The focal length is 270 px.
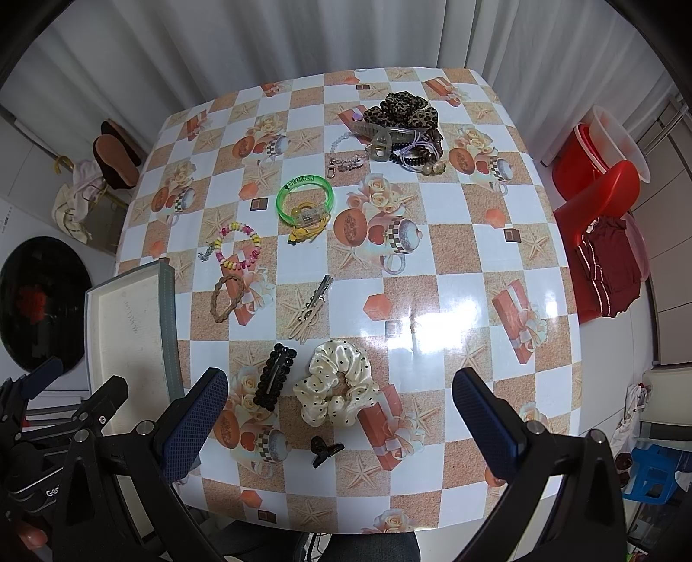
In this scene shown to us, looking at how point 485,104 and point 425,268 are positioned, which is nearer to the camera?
point 425,268

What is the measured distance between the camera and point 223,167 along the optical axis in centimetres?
37.9

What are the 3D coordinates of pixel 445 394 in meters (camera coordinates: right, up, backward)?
(0.121, -0.115, -0.273)

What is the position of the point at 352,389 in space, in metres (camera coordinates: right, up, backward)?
(0.014, -0.097, -0.260)

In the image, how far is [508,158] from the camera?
1.055 ft

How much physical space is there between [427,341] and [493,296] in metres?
0.103

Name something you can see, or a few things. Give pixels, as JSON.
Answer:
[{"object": "cream scrunchie", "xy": [335, 387]}]

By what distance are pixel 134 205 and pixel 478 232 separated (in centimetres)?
59.9

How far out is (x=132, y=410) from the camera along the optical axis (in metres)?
0.297

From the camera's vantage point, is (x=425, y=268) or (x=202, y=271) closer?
(x=425, y=268)

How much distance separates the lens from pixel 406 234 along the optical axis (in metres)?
0.318

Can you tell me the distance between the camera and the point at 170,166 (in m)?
0.397

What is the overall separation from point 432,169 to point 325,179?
15.3cm

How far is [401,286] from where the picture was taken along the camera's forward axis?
1.001ft

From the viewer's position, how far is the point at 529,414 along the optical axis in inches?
9.73

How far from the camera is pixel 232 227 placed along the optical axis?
0.341m

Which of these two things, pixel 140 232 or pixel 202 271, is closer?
pixel 202 271

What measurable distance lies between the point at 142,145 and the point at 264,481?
107.9 centimetres
